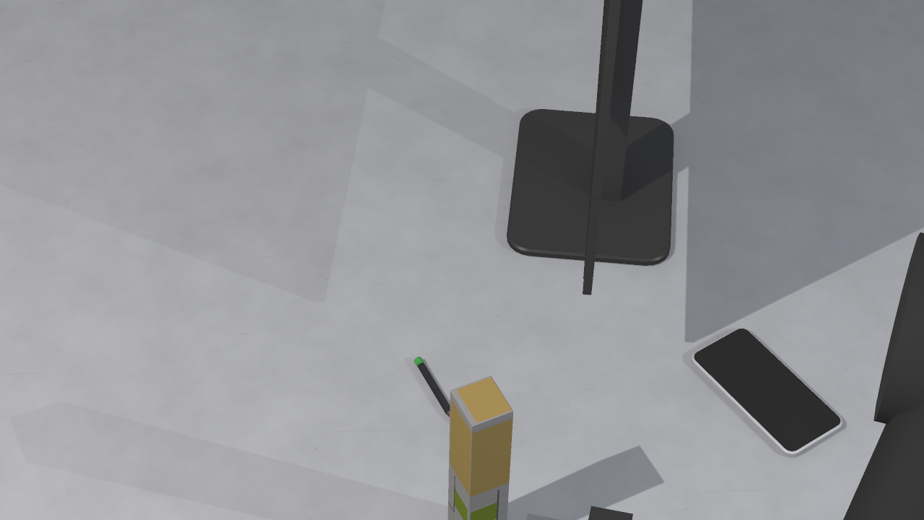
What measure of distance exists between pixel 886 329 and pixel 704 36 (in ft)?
1.55

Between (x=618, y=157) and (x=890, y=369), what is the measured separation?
963 mm

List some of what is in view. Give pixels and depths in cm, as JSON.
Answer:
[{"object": "monitor", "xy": [567, 165], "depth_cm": 198.7}]

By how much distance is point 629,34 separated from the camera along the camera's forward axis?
5.857 ft

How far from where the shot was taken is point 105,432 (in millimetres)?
1741

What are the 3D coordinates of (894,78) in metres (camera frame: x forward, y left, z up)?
(2.109, -0.494, 0.207)

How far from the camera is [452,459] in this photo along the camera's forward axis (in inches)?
62.34

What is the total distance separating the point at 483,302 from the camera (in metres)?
1.86

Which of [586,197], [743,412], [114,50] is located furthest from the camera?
[114,50]

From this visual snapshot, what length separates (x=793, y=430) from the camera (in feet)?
5.73

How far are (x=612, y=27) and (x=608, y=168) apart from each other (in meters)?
0.48

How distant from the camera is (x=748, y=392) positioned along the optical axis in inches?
69.98

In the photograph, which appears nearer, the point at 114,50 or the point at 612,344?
the point at 612,344

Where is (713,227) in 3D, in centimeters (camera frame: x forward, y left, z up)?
(194.0, -26.5, 3.4)

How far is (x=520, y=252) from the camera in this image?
190.5 cm

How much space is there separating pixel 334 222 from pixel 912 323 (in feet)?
3.46

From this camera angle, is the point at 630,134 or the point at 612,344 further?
the point at 630,134

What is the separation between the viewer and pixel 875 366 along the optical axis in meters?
1.81
